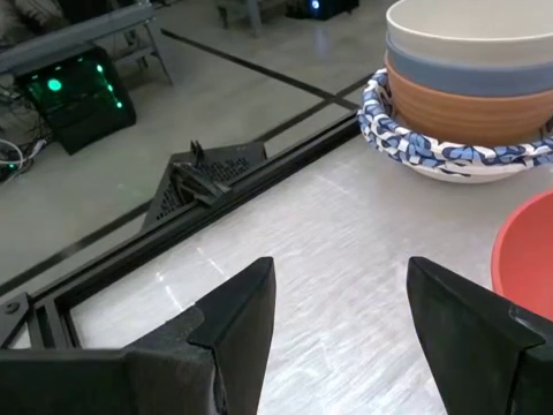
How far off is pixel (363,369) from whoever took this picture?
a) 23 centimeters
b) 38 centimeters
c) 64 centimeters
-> a
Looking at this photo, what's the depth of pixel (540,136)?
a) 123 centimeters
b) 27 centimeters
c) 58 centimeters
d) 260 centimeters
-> b
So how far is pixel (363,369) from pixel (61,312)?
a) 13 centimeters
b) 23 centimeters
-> b
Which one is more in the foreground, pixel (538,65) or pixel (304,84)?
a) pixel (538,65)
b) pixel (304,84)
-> a
